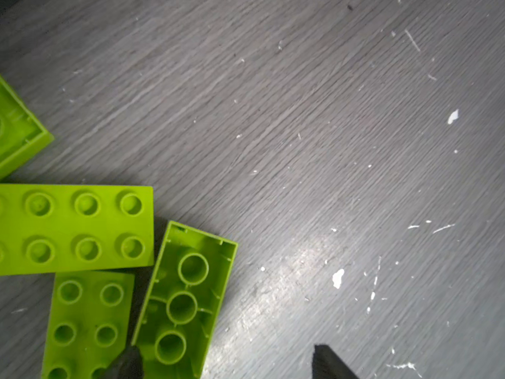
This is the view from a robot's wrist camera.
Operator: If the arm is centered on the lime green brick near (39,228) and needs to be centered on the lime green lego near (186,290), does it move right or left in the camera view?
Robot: Right
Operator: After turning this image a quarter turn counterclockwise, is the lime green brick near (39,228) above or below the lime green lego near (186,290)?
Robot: Below
